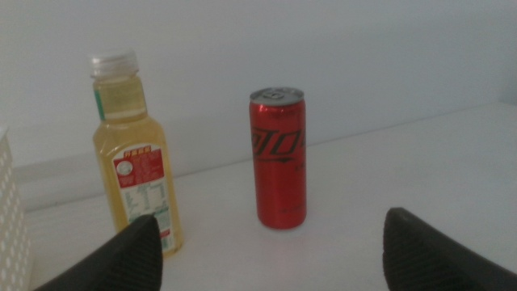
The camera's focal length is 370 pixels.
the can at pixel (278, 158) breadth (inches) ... 2.1
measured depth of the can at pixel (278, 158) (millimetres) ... 358
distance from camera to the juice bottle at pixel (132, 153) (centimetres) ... 31.8
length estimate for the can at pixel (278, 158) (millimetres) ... 153
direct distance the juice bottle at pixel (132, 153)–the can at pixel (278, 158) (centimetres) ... 13.5
